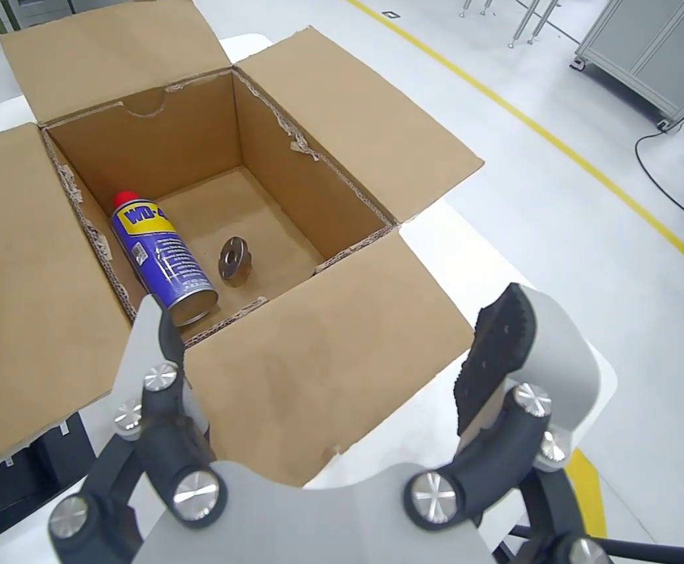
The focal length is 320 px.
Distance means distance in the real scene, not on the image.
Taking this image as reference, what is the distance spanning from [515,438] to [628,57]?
354.5 cm

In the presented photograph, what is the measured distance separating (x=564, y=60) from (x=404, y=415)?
3.540 meters

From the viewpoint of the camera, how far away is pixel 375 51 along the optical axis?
7.075 ft

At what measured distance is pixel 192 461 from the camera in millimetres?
66

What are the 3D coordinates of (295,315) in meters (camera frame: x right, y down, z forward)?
(-0.038, 0.026, 0.243)

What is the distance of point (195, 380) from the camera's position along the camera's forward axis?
211 millimetres

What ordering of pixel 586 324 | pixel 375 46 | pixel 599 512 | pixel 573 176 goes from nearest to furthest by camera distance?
pixel 599 512 → pixel 586 324 → pixel 573 176 → pixel 375 46

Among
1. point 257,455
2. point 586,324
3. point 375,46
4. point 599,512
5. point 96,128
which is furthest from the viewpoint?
point 375,46

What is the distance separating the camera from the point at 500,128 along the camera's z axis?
191.6cm

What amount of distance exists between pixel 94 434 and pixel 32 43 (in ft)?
1.429

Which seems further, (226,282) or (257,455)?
(226,282)

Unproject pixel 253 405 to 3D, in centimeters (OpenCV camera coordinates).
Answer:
(-6.3, 8.6, 21.3)

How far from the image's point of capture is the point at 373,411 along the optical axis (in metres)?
0.229

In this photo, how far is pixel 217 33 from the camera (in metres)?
1.969

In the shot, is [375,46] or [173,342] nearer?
[173,342]

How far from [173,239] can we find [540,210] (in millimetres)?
1748

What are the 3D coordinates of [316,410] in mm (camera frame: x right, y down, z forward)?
(-20, 91, 220)

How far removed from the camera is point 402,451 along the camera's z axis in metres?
0.356

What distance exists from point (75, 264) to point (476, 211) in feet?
5.137

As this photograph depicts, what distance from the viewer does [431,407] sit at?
38.4 centimetres

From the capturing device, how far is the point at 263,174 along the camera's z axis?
0.471 meters

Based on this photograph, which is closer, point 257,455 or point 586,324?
point 257,455

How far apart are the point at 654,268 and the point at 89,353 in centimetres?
217.4
